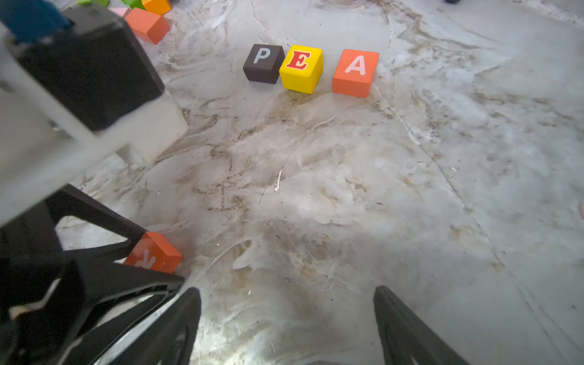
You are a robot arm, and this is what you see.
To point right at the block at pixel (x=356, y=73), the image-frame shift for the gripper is up.
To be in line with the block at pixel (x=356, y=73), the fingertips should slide 0.05 meters to the right.
